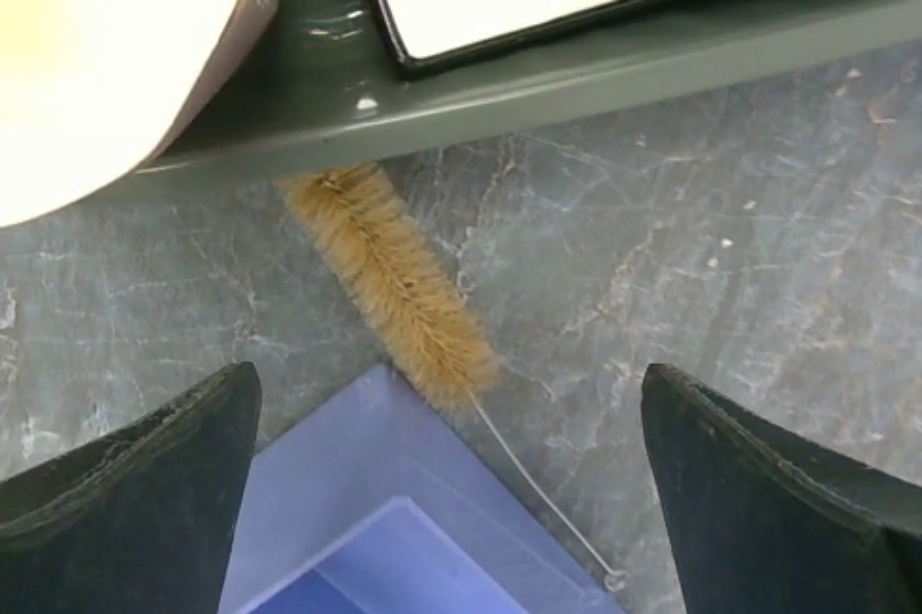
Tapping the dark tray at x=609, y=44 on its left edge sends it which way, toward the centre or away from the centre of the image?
Away from the centre
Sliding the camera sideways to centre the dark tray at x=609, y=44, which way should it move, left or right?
Right
